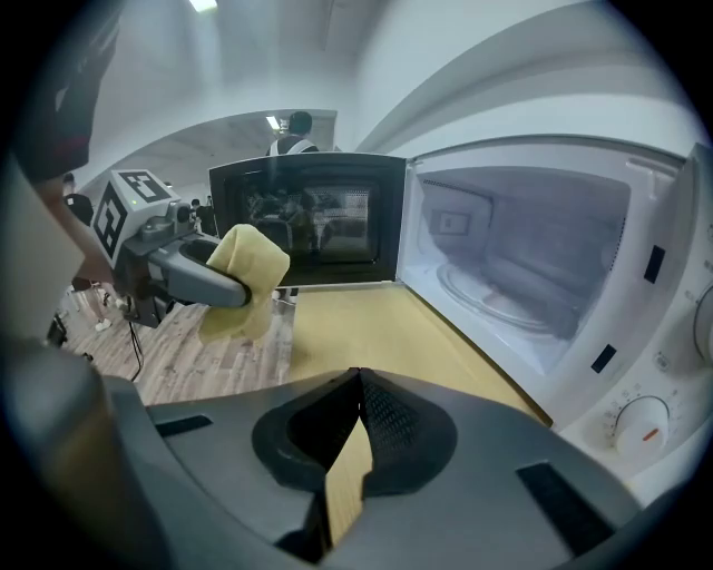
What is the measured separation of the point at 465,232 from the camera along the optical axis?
14.73 inches

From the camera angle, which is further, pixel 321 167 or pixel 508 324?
pixel 321 167

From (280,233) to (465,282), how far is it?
0.341 meters

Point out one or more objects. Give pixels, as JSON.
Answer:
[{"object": "dial", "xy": [641, 423]}]

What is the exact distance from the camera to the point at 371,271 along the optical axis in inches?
13.19

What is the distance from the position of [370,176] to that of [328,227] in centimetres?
11.6

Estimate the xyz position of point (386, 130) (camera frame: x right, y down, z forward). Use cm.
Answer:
(21.2, -120.9, 103.4)

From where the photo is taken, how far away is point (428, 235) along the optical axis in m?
0.342

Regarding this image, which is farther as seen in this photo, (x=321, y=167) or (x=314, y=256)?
(x=314, y=256)

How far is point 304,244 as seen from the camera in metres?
0.303

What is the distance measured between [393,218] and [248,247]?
246 mm

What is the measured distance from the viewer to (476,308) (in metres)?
0.199

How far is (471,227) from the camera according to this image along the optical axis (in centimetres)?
36.9

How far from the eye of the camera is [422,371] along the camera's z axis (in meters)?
0.177

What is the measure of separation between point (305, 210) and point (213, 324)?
0.738 ft

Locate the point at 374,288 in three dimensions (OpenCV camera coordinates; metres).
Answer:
(0.033, 0.008, 0.347)

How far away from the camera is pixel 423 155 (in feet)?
0.708

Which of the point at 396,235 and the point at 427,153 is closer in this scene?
the point at 427,153
